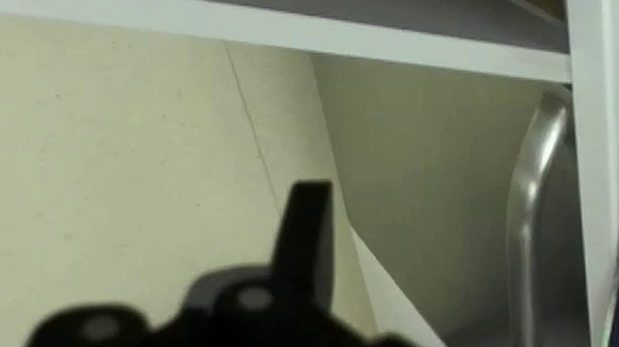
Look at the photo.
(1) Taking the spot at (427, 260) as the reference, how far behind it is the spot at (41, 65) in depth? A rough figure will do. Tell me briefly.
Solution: The extra depth of the spot at (41, 65) over the spot at (427, 260) is 0.2 m.
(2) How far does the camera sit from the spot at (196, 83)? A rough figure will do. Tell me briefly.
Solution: Relative to the camera, the spot at (196, 83) sits at a depth of 1.4 m.
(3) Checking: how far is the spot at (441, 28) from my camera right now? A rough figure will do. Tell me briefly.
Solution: The spot at (441, 28) lies at roughly 0.5 m from the camera.
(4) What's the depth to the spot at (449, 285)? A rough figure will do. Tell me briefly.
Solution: Relative to the camera, the spot at (449, 285) sits at a depth of 1.0 m.
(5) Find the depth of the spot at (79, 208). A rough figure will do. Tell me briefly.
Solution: The spot at (79, 208) sits 1.5 m from the camera.
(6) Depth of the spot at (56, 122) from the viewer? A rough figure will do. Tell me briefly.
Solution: The spot at (56, 122) is at a depth of 1.4 m.
